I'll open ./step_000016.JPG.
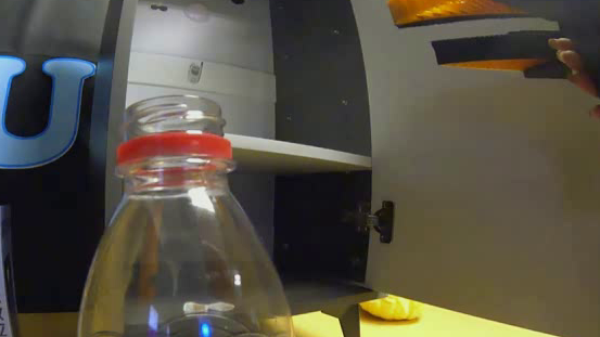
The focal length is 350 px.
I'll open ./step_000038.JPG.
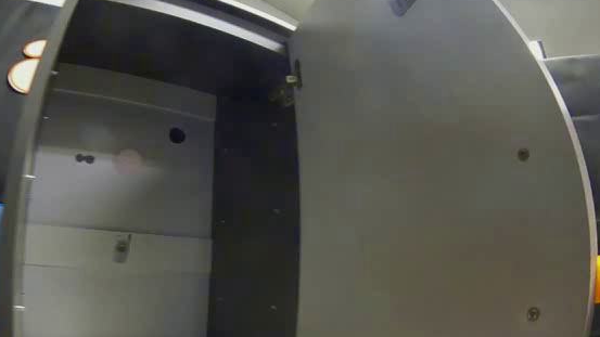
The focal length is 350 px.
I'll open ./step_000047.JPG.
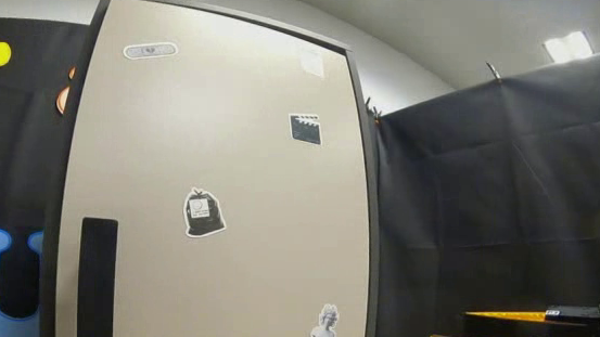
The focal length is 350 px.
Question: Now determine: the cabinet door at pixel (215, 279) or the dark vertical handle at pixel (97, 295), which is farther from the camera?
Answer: The cabinet door is deeper.

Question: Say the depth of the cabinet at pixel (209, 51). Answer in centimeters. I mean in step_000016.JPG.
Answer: 66.7 centimeters, roughly.

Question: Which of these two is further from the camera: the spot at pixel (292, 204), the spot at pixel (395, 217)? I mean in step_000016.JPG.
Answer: The spot at pixel (292, 204) is deeper.

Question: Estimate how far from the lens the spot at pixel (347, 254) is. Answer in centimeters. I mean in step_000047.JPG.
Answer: Estimated at 40.2 centimeters.

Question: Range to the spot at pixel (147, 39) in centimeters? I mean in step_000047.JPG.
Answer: 37.1 centimeters or so.

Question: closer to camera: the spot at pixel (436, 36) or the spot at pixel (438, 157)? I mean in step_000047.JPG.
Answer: The nearer one is the spot at pixel (438, 157).

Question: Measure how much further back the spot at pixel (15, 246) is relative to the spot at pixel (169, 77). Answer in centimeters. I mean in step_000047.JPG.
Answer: Approximately 16.4 centimeters.

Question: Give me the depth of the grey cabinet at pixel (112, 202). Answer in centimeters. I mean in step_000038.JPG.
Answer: Its depth is about 54.2 centimeters.

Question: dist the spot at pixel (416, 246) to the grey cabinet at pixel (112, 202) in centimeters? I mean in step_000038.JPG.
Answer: About 49.5 centimeters, straight-line.

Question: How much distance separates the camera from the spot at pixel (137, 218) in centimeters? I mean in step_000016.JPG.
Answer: Maybe 7.5 centimeters.

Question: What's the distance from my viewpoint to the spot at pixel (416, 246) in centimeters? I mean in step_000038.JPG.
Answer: I'd estimate 32.7 centimeters.

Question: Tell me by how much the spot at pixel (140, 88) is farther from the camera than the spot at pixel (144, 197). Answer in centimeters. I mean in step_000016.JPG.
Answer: It's 49.1 centimeters farther away.

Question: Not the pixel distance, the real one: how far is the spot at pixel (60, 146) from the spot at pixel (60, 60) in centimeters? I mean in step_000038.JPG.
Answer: Approximately 21.5 centimeters.

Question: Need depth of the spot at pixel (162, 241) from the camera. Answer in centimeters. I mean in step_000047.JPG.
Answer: That's 29.6 centimeters.

